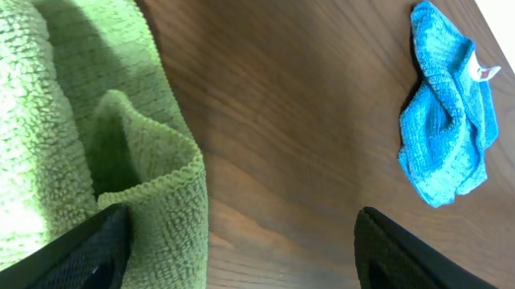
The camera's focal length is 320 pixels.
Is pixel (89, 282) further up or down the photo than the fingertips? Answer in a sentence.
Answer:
In the photo, pixel (89, 282) appears further down.
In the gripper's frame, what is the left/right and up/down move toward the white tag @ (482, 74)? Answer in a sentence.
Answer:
It's 9 inches to the right and 1 inch down.
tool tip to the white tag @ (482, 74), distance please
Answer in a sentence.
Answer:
It's 13 inches.
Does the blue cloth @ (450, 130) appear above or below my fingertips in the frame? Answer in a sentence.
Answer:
The blue cloth @ (450, 130) appears above the fingertips in the frame.
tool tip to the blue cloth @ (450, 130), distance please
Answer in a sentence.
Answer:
It's 11 inches.
